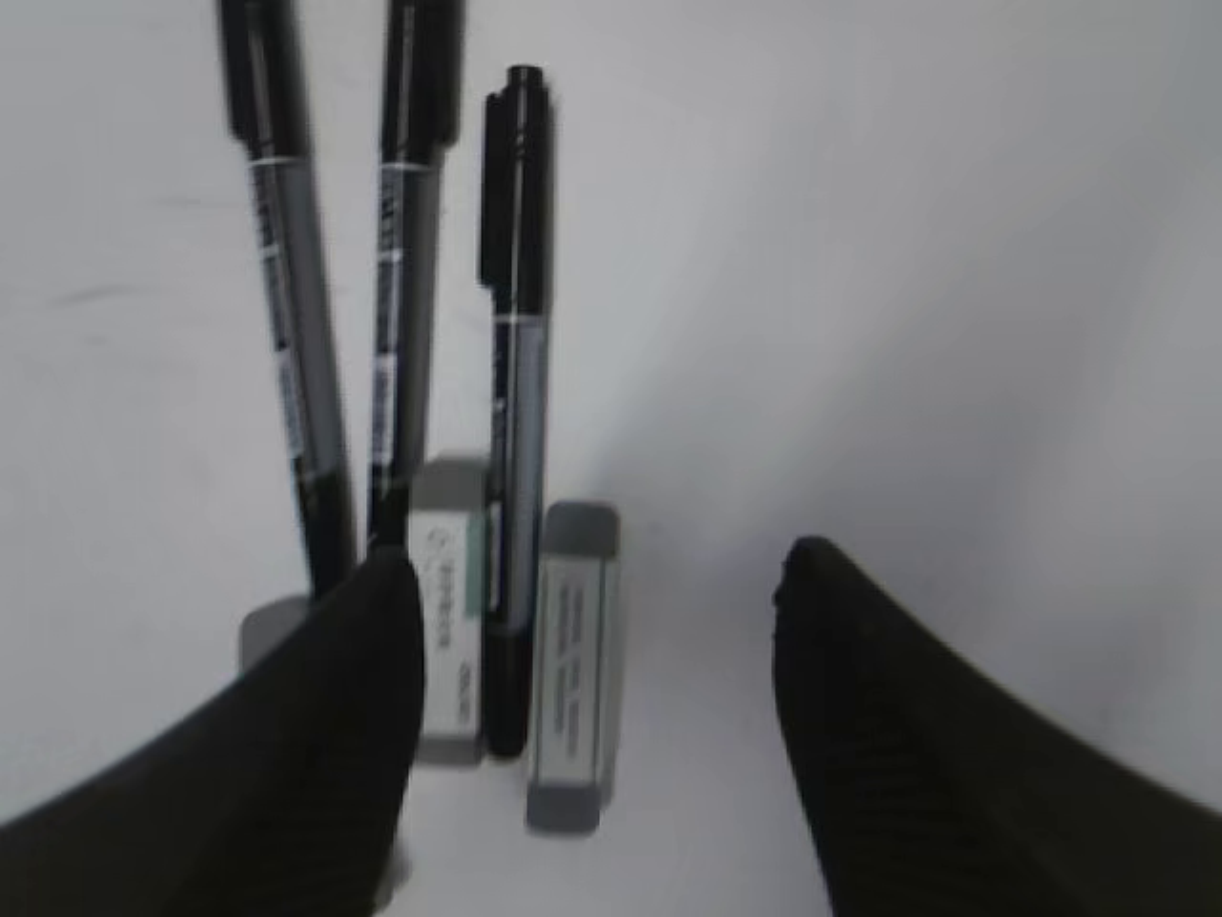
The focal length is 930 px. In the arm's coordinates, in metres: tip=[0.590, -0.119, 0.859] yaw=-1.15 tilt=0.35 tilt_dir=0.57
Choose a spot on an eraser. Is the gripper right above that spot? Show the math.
Eraser: at (575, 660)
Spot straight below the gripper: (617, 516)
Offset right in the image ≈ -0.008 m
Offset up in the image ≈ -0.027 m
Image right, in the arm's axes = (cos(yaw), sin(yaw)) = (cos(-1.15), sin(-1.15)) = (0.408, -0.913)
Image up, in the arm's axes = (-sin(yaw), cos(yaw)) = (0.913, 0.408)
Move = offset right × image right + offset up × image up = -0.008 × (0.408, -0.913) + (-0.027) × (0.913, 0.408) = (-0.028, -0.004) m
Target = tip + move = (0.590, -0.119) + (-0.028, -0.004) = (0.562, -0.123) m
Distance to move = √((-0.028)² + (-0.004)²) = 0.028 m
Lined up (within 0.02 m)? 0.028 ≥ 0.02, so no
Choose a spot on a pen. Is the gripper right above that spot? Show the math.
Pen: at (512, 344)
Spot straight below the gripper: (617, 516)
Offset right in the image ≈ -0.021 m
Offset up in the image ≈ 0.036 m
Image right, in the arm's axes = (cos(yaw), sin(yaw)) = (cos(-1.15), sin(-1.15)) = (0.408, -0.913)
Image up, in the arm's axes = (-sin(yaw), cos(yaw)) = (0.913, 0.408)
Move = offset right × image right + offset up × image up = -0.021 × (0.408, -0.913) + 0.036 × (0.913, 0.408) = (0.024, 0.034) m
Target = tip + move = (0.590, -0.119) + (0.024, 0.034) = (0.614, -0.085) m
Distance to move = √(0.024² + 0.034²) = 0.042 m
Lined up (within 0.02 m)? 0.042 ≥ 0.02, so no
